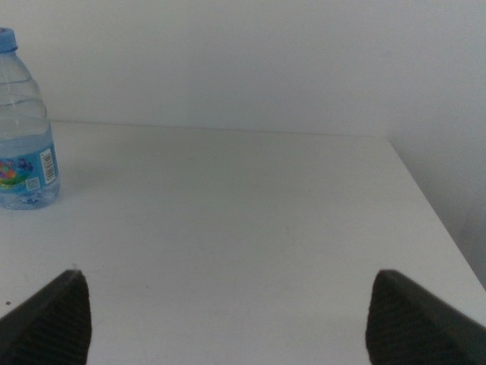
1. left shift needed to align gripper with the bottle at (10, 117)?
yes
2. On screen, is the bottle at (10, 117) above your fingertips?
yes
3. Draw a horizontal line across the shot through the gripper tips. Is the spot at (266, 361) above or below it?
below
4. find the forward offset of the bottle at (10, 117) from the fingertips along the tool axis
29.2 centimetres
